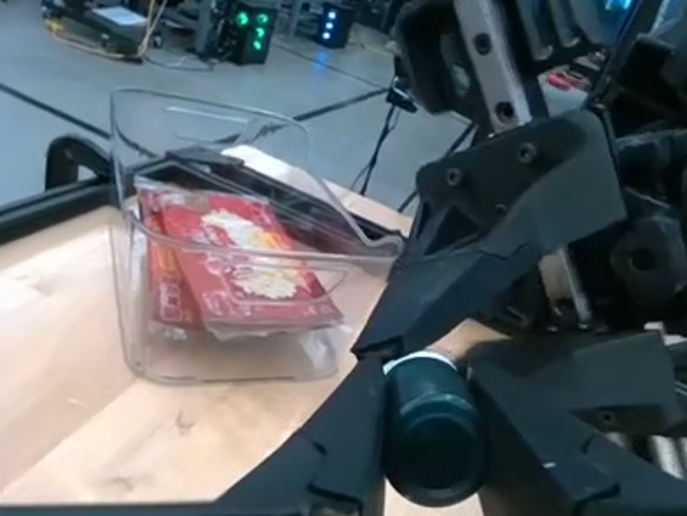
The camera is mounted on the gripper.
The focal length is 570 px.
[request] How far from the camera would you say the spot at column 672, row 252 is? (Unit: inches)
[reply] around 6.1 inches
[request] How much distance separates the camera from the spot at column 114, row 287? (Unit: inches)
[reply] around 16.3 inches
[request] What's the additional depth of the spot at column 353, row 41 compared with the spot at column 542, row 369? (Unit: inches)
[reply] around 215.6 inches
[request] If you stretched a string from the spot at column 346, row 97 straight to the spot at column 34, row 133, how long would it be? (Unit: inches)
[reply] around 106.0 inches
